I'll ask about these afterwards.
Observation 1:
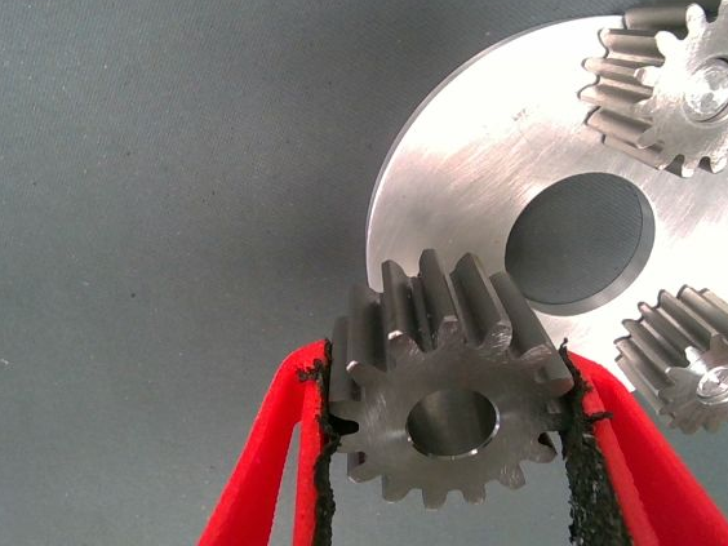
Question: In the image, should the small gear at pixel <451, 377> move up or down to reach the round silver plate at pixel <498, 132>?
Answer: up

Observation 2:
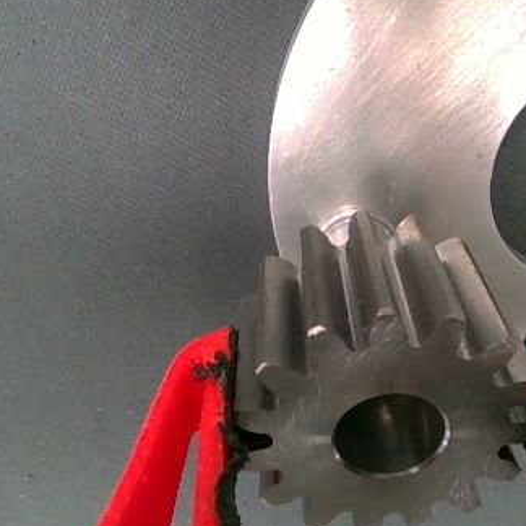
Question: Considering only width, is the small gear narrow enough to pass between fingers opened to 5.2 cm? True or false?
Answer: true

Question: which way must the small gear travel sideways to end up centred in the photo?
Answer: left

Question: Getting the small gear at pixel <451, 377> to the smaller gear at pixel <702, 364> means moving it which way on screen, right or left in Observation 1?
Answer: right

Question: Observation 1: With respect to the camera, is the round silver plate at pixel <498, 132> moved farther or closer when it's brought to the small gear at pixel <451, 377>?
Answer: closer

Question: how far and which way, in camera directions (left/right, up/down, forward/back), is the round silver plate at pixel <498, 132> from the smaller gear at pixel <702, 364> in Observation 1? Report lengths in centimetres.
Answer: left by 6.2 cm, up by 6.7 cm, back by 0.6 cm

